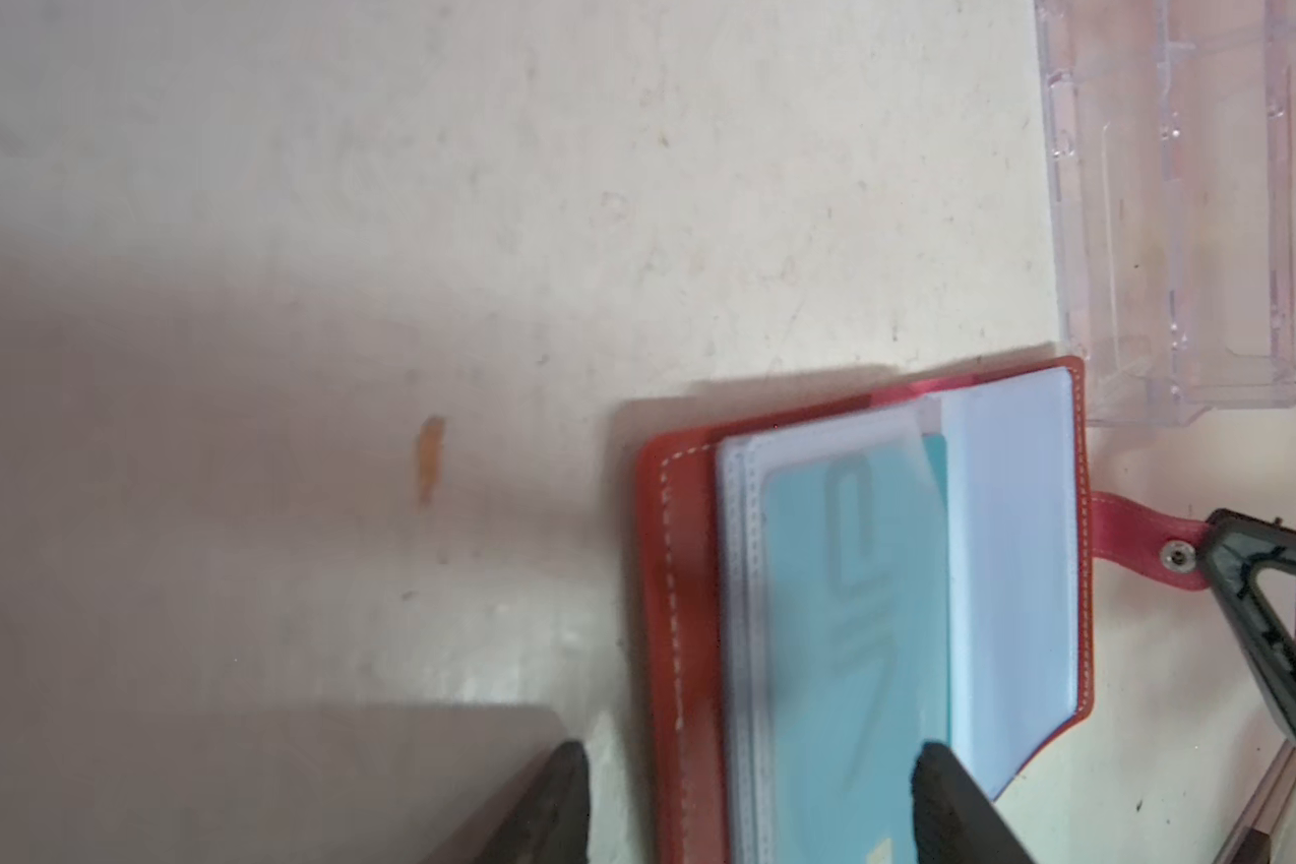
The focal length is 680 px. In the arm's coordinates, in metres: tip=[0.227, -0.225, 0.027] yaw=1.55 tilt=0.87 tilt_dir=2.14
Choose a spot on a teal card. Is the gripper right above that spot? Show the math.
Teal card: pixel (848, 643)
Where the gripper would land: (695, 764)
Error right in the picture ~ 0.032 m
Error up in the picture ~ 0.009 m
Picture right, in the arm's axes = (cos(yaw), sin(yaw)) = (cos(1.55), sin(1.55)) = (0.021, 1.000)
Picture up, in the arm's axes = (-sin(yaw), cos(yaw)) = (-1.000, 0.021)
Move = error right * picture right + error up * picture up = 0.032 * (0.021, 1.000) + 0.009 * (-1.000, 0.021) = (-0.008, 0.032) m
Target = tip + move = (0.227, -0.225) + (-0.008, 0.032) = (0.219, -0.193) m
Length of the move = sqrt((-0.008)**2 + 0.032**2) = 0.033 m
Lined up (within 0.02 m)? 0.033 >= 0.02, so no
